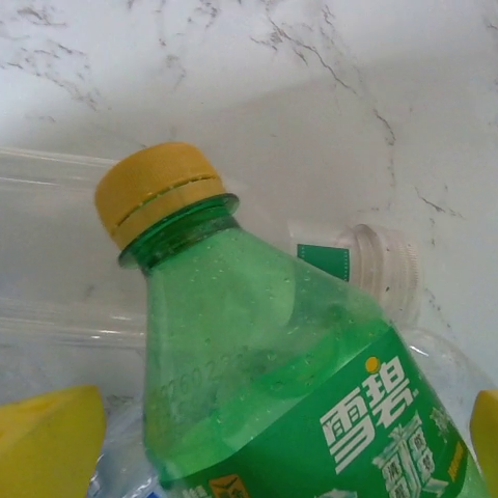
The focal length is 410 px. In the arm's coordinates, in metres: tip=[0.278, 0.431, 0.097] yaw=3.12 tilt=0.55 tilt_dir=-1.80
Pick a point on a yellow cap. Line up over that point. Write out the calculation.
Yellow cap: at (161, 191)
Going straight down, the gripper lands at: (288, 409)
Offset right in the image ~ -0.028 m
Offset up in the image ~ 0.048 m
Image right, in the arm's axes = (cos(yaw), sin(yaw)) = (cos(3.12), sin(3.12)) = (-1.000, 0.022)
Image up, in the arm's axes = (-sin(yaw), cos(yaw)) = (-0.022, -1.000)
Move = offset right * image right + offset up * image up = -0.028 * (-1.000, 0.022) + 0.048 * (-0.022, -1.000) = (0.027, -0.049) m
Target = tip + move = (0.278, 0.431) + (0.027, -0.049) = (0.305, 0.382) m
Length of the move = sqrt(0.027**2 + (-0.049)**2) = 0.056 m
Lined up before moving (within 0.02 m)? 0.056 >= 0.02, so no
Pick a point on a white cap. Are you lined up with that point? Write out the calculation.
White cap: at (380, 265)
Going straight down, the gripper lands at: (288, 409)
Offset right in the image ~ 0.037 m
Offset up in the image ~ 0.037 m
Image right, in the arm's axes = (cos(yaw), sin(yaw)) = (cos(3.12), sin(3.12)) = (-1.000, 0.022)
Image up, in the arm's axes = (-sin(yaw), cos(yaw)) = (-0.022, -1.000)
Move = offset right * image right + offset up * image up = 0.037 * (-1.000, 0.022) + 0.037 * (-0.022, -1.000) = (-0.038, -0.036) m
Target = tip + move = (0.278, 0.431) + (-0.038, -0.036) = (0.240, 0.395) m
Length of the move = sqrt((-0.038)**2 + (-0.036)**2) = 0.052 m
Lined up (within 0.02 m)? 0.052 >= 0.02, so no
